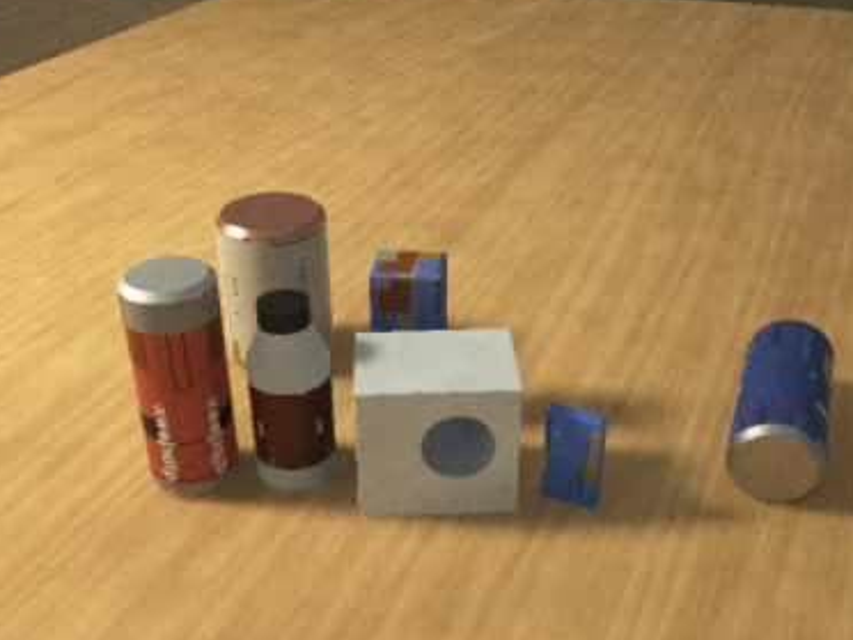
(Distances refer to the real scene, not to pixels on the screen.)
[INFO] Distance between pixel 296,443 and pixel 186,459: 63 mm
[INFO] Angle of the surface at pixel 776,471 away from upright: 0°
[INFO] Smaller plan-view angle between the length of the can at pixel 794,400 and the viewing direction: 20°
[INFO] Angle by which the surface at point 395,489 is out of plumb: 0°
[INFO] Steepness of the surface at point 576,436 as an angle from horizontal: 90°
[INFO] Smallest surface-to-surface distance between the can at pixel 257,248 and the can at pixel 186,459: 83 mm
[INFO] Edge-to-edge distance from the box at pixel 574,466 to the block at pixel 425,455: 16 mm
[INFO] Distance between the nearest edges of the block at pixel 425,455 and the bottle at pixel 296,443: 15 mm
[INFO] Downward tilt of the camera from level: 29°
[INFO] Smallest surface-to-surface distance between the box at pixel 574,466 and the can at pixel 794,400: 71 mm
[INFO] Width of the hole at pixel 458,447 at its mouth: 41 mm
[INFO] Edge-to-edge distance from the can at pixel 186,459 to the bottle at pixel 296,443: 10 mm
